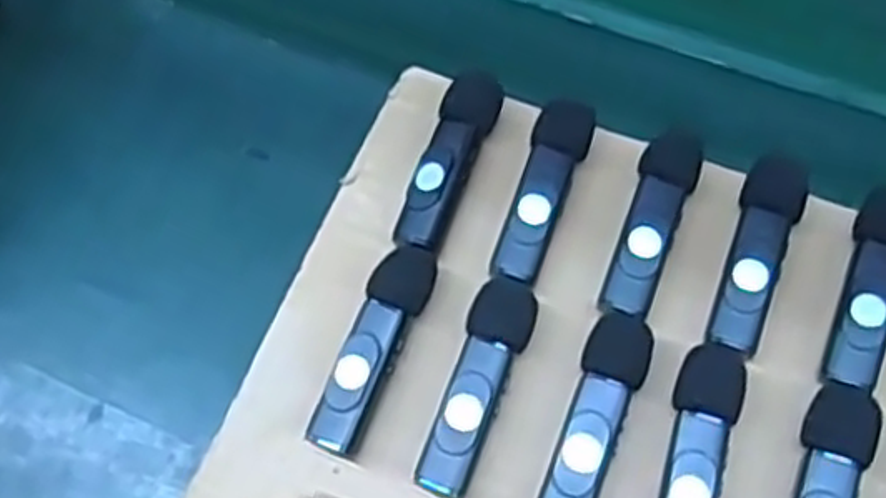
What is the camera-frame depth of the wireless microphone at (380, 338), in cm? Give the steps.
Opposite edges: (420, 248), (321, 448)
Actual size parallel to the image plane ≈ 6.7 cm
Size in pixels = √((420 - 321)² + (448 - 248)²) = 223 px
Focal length ≈ 1050 px
Depth = focal length · actual size / size in pixels = 1050 · 6.7 / 223 = 31.5 cm
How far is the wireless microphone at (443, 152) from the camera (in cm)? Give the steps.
Opposite edges: (485, 73), (408, 247)
Actual size parallel to the image plane ≈ 6.2 cm
Size in pixels = √((485 - 408)² + (247 - 73)²) = 190 px
Depth = focal length · actual size / size in pixels = 1050 · 6.2 / 190 = 34.3 cm
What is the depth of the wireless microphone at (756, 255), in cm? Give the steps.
Opposite edges: (787, 156), (723, 345)
Actual size parallel to the image plane ≈ 6.1 cm
Size in pixels = √((787 - 723)² + (345 - 156)²) = 200 px
Depth = focal length · actual size / size in pixels = 1050 · 6.1 / 200 = 32.0 cm
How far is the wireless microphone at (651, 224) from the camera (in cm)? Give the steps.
Opposite edges: (680, 131), (626, 314)
Actual size parallel to the image plane ≈ 5.9 cm
Size in pixels = √((680 - 626)² + (314 - 131)²) = 191 px
Depth = focal length · actual size / size in pixels = 1050 · 5.9 / 191 = 32.4 cm
